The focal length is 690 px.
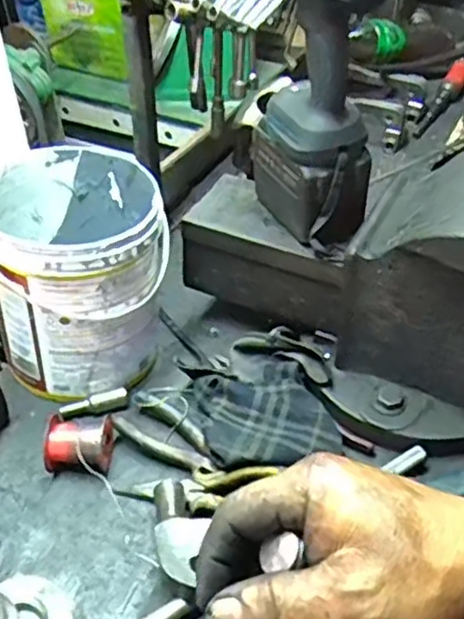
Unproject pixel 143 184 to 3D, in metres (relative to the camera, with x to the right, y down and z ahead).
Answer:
(-0.091, -0.128, 0.709)

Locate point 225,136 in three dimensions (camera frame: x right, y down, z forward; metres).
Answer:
(-0.009, -0.254, 1.003)

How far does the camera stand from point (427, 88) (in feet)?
3.84

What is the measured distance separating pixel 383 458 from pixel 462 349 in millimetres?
135

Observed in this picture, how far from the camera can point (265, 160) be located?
68.7 cm

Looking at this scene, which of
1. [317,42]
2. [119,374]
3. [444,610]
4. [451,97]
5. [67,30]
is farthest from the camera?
[67,30]

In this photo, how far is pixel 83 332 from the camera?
668 millimetres

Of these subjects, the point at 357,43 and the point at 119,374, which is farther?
the point at 357,43

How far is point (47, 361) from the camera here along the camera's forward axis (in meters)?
0.69

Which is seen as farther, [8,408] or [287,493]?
[8,408]

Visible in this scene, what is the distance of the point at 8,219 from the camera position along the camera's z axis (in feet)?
2.38

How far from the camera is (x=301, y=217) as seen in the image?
2.191 feet

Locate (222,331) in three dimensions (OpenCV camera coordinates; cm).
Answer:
(-1.1, 2.5, 81.2)

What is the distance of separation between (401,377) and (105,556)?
329 millimetres

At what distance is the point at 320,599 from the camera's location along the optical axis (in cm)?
27.7

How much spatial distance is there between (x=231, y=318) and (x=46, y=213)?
0.790 feet

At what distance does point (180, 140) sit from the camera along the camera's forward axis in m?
1.35

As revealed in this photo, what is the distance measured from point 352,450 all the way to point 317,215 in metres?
0.23

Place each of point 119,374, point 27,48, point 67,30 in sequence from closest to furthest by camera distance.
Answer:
point 119,374 → point 27,48 → point 67,30

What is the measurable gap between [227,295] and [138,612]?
0.34 meters

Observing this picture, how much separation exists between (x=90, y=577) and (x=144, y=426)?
0.532 feet

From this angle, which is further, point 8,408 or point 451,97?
point 451,97

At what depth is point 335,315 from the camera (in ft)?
2.26
